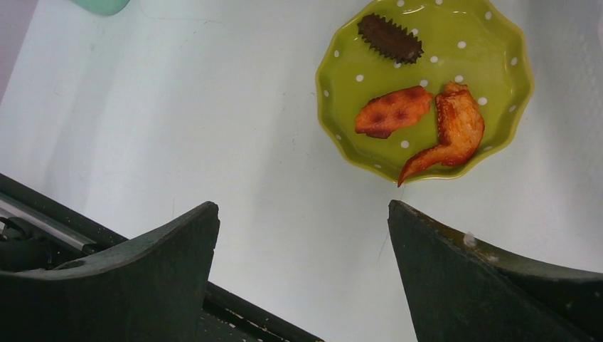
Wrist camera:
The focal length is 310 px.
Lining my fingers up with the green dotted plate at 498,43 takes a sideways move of 18.0 centimetres to the right.
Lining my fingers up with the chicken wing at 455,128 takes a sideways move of 13.4 centimetres to the right.
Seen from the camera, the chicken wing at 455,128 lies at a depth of 26.9 centimetres.
